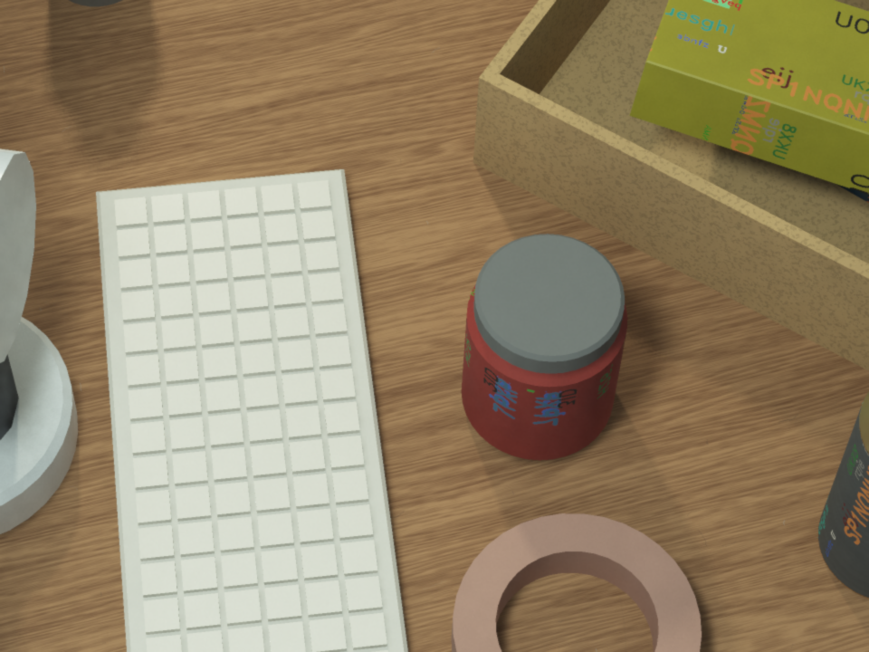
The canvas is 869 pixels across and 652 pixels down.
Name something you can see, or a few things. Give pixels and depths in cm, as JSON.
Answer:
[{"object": "jar", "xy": [543, 347], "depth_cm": 109.7}]

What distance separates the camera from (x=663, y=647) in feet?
3.62

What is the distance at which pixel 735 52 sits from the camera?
3.908 ft

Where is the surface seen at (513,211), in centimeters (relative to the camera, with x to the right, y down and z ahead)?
(4.2, -6.0, 125.5)

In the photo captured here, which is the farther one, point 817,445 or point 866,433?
point 817,445

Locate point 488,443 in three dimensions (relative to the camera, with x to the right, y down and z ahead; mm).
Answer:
(27, 58, 1183)

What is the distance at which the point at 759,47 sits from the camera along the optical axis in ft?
3.92

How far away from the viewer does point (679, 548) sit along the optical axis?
3.793ft

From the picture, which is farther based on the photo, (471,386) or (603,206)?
(603,206)

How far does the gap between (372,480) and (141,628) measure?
0.13 m

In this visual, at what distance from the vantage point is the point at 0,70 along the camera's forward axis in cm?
129.4

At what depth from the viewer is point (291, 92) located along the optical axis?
50.84 inches

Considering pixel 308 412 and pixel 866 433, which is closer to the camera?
pixel 866 433

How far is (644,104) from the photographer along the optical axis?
119.8cm

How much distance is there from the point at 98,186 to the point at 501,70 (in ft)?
0.73

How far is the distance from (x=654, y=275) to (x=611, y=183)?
58 mm

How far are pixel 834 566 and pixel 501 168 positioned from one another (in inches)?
10.99

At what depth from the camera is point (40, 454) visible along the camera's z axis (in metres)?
1.14
